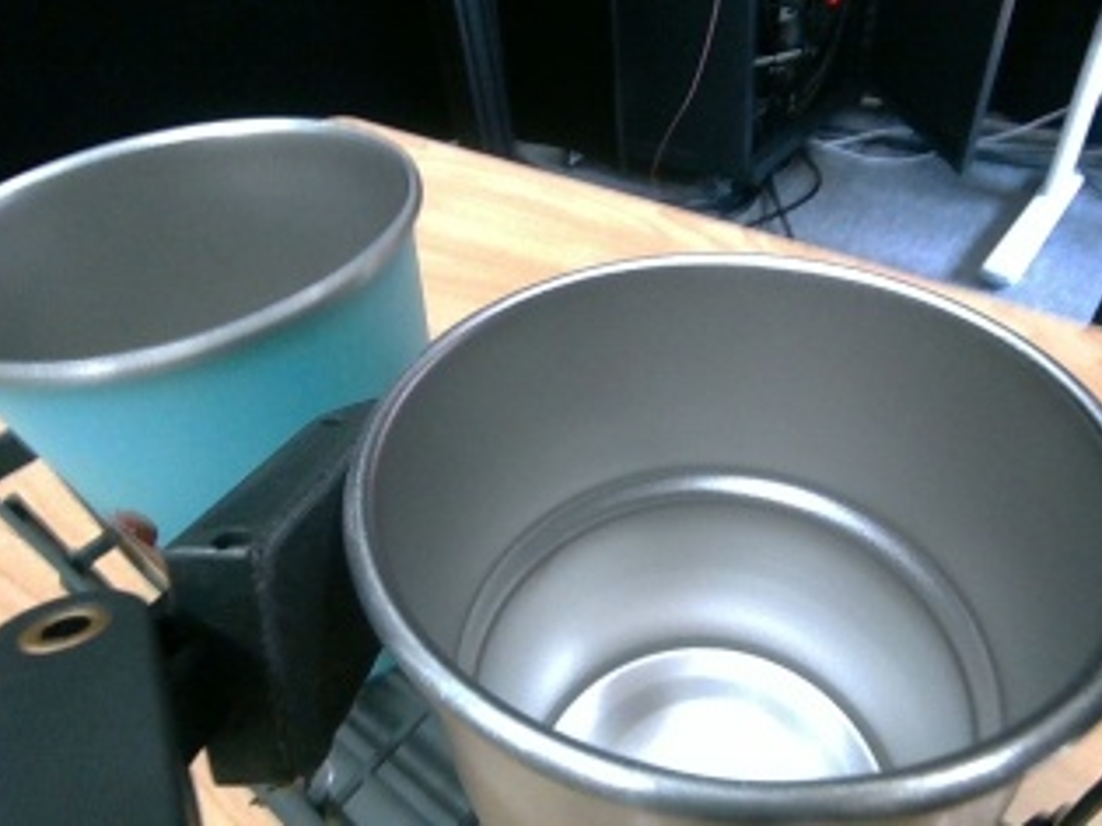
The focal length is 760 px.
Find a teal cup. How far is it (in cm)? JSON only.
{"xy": [166, 299], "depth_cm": 17.0}
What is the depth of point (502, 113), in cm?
152.3
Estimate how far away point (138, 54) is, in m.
1.045
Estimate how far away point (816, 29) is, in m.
1.765
